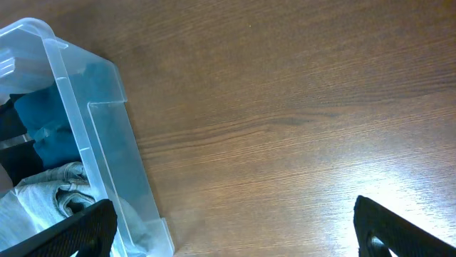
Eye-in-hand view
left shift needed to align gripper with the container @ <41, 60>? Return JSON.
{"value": true}

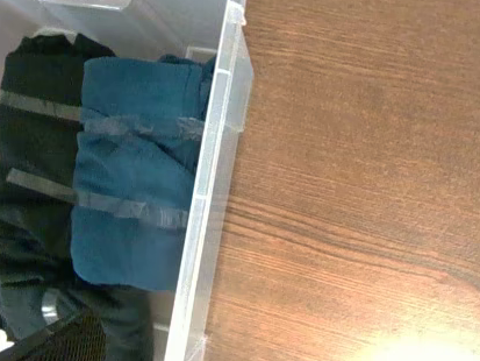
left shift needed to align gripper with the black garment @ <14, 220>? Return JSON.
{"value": true}

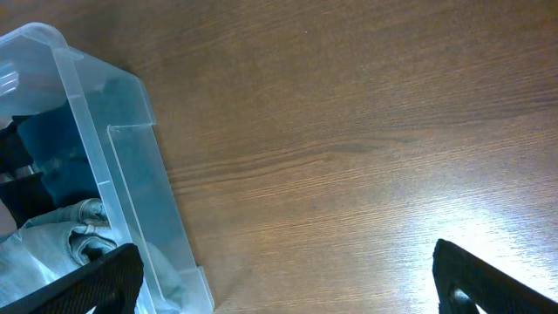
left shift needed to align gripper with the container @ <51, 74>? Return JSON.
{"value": true}

